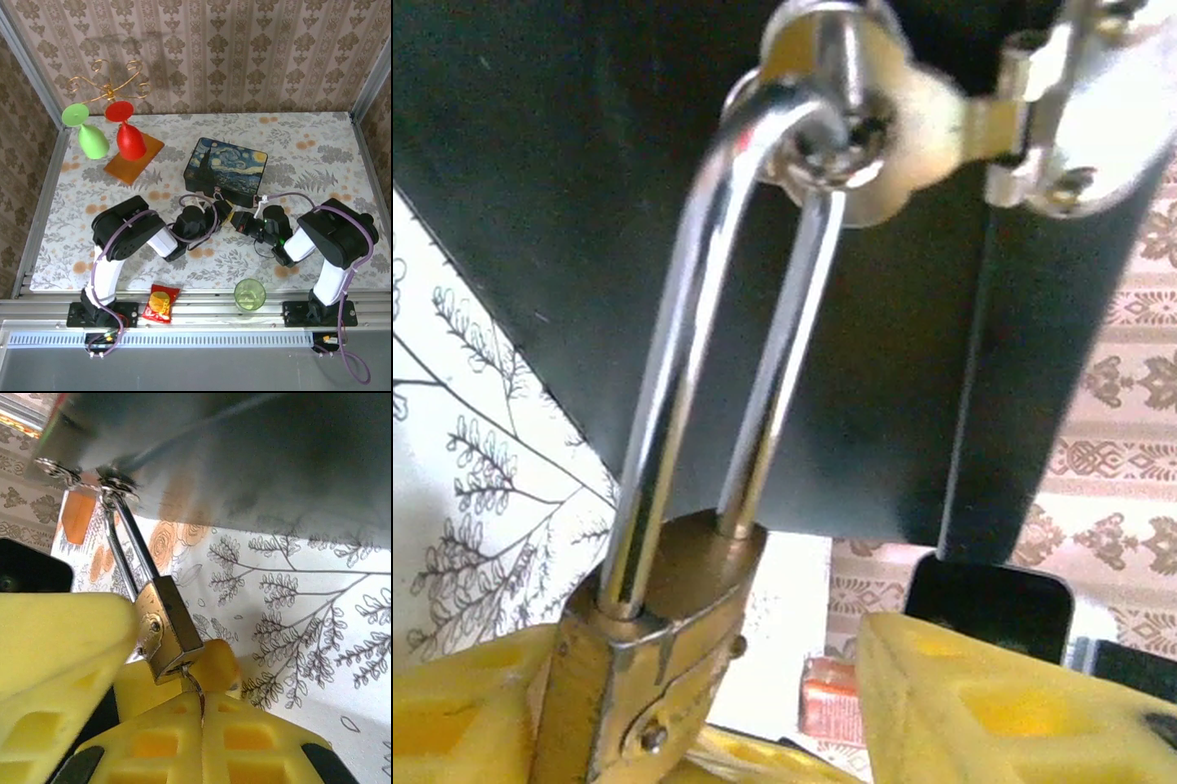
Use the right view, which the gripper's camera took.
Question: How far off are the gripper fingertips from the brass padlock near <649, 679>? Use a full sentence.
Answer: Measured at the fingertips, my distance to the brass padlock near <649, 679> is 2.6 cm.

